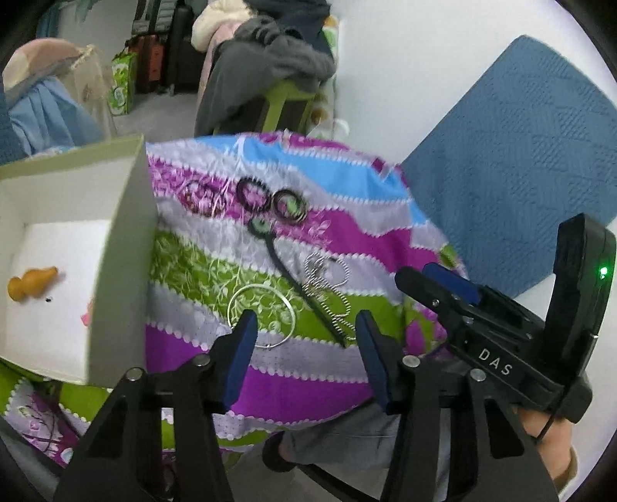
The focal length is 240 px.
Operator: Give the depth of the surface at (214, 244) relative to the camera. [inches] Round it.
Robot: about 9in
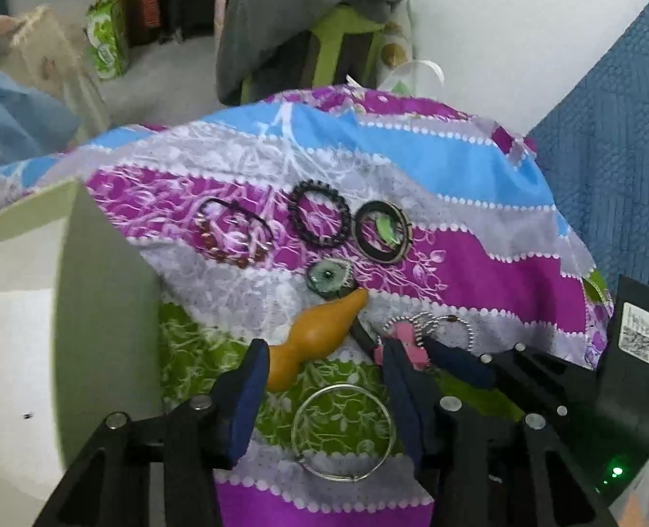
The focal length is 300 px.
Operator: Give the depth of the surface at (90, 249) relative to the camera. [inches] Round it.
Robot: about 3in
